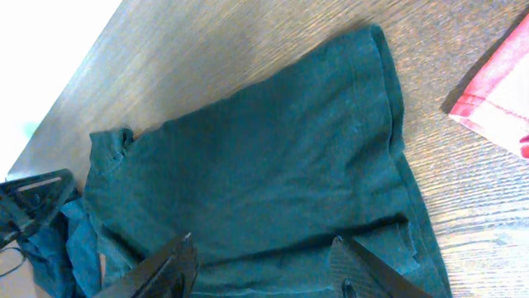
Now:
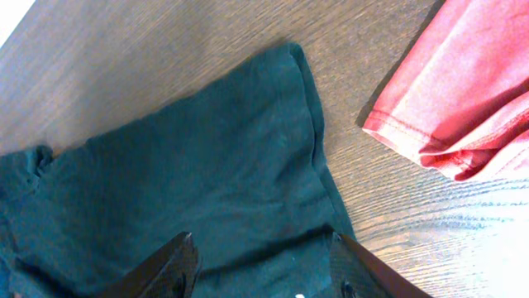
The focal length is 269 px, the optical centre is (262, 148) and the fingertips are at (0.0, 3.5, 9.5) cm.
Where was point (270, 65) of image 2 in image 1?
[347, 49]
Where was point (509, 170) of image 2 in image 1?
out of view
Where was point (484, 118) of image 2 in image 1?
out of view
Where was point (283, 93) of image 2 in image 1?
[359, 78]
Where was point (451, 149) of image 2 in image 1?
out of view
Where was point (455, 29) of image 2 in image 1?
out of view
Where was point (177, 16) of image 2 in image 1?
[251, 3]
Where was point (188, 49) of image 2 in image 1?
[261, 35]
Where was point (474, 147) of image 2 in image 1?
out of view
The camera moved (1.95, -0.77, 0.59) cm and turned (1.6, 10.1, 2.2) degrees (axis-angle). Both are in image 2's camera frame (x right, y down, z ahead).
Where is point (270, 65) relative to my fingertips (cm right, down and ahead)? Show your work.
Match in image 1: (347, 49)
Lens distortion: small
With the camera's turn undone = (347, 49) rotated by (-1.6, -10.1, -2.2) degrees = (293, 59)
Shift in x = 293 − 270 = 23 px
Pixels from centre = 293 − 262 = 31 px
Depth = (focal length × move right − pixels from centre × move ahead) ÷ shift = (269 × 1.95 − 31 × 0.59) ÷ 23 = (524.55 − 18.29) ÷ 23 = 506.26 ÷ 23 = 22.0 cm
Right of the camera = (x − centre x) × depth ÷ focal length = (270 − 262) × 22.0 ÷ 269 = 0.7 cm
Down from the camera = (y − centre y) × depth ÷ focal length = (65 − 148) × 22.0 ÷ 269 = -6.8 cm
From the fingertips = (right, down, depth) − fingertips = (0.7, -6.8, 22.0) − (0.0, 3.5, 9.5) = (0.7, -10.3, 12.5) cm
Would closing now pinch that exact spot? no
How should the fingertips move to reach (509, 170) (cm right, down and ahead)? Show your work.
Match in image 1: out of view, so can't triangulate
Estimated depth ≈ 16.1 cm
Right of the camera ≈ 15.0 cm
Down from the camera ≈ 1.3 cm
From the fingertips = (right, down, depth) − fingertips = (15.0, 1.3, 16.1) − (0.0, 3.5, 9.5) = (15.0, -2.2, 6.6) cm
Would closing now pinch that exact spot? no
